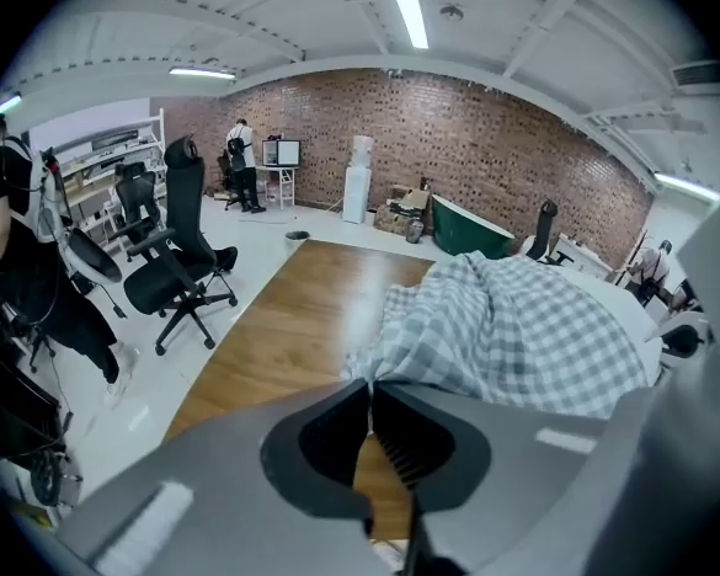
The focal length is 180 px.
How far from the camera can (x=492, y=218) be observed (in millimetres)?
2532

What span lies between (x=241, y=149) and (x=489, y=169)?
3832 millimetres

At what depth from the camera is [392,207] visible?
8.673ft

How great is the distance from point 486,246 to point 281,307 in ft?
8.933

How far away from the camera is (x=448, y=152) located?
2.279 m

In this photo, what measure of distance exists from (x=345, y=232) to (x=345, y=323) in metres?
2.423

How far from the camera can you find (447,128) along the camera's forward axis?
6.902 feet

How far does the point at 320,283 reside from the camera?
1.297ft

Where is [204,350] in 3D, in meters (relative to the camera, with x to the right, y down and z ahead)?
(-0.942, 0.366, 0.924)

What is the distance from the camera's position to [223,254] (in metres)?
1.426

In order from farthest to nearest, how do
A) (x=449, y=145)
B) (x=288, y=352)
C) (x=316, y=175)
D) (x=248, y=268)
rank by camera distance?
(x=316, y=175)
(x=449, y=145)
(x=248, y=268)
(x=288, y=352)

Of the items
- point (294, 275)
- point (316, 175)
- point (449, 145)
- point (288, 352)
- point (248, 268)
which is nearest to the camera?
point (288, 352)

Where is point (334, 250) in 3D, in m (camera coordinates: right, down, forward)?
(-0.073, -0.106, 0.522)

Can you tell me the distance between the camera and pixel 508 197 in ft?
7.479

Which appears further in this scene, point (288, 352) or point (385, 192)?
point (385, 192)

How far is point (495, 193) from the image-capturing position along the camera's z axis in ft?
7.668

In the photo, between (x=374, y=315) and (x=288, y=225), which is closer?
(x=374, y=315)

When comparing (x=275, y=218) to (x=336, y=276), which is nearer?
(x=336, y=276)

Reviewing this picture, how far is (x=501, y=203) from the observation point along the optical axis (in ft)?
7.770

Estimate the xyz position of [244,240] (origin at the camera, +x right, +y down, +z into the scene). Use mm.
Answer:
(-1426, -589, 2093)

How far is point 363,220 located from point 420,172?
3.876 ft

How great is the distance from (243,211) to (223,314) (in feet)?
8.517

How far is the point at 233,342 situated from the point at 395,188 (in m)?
2.825
